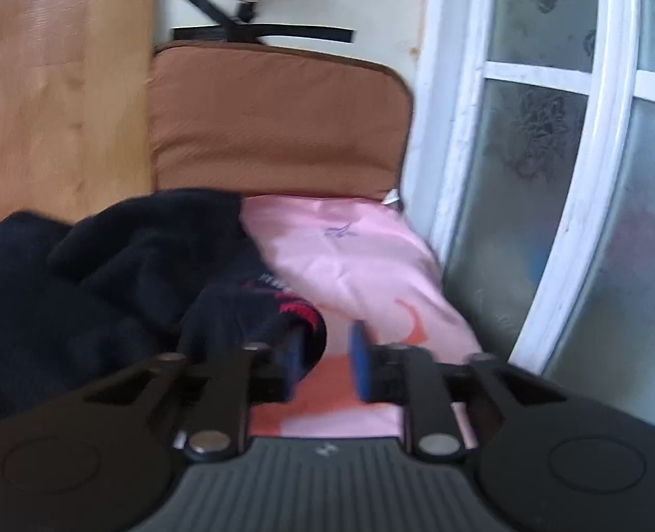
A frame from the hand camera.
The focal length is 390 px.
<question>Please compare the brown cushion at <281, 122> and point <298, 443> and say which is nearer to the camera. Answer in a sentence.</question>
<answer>Of the brown cushion at <281, 122> and point <298, 443>, nearest the camera position is point <298, 443>.</answer>
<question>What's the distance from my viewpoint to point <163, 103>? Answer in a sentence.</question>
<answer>The photo places point <163, 103> at a depth of 377 millimeters.</answer>
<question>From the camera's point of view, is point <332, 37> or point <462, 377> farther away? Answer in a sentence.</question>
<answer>Out of point <462, 377> and point <332, 37>, the one further from the camera is point <332, 37>.</answer>
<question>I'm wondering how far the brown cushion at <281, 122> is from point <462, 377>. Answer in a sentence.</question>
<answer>The direct distance between point <462, 377> and the brown cushion at <281, 122> works out to 405 millimeters.</answer>
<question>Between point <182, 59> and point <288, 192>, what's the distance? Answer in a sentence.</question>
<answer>The 3D distance between point <182, 59> and point <288, 192> comes to 209 millimeters.</answer>
